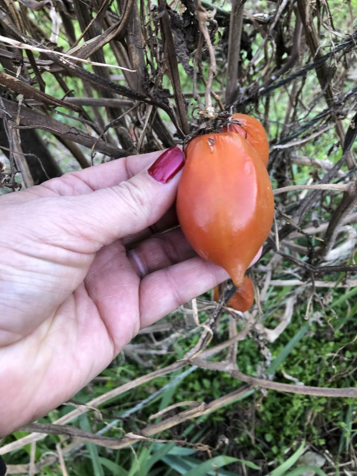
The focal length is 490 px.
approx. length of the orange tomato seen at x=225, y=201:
2.9 in.
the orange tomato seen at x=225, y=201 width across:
1.8 in.
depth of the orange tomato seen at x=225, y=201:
9.1 in.
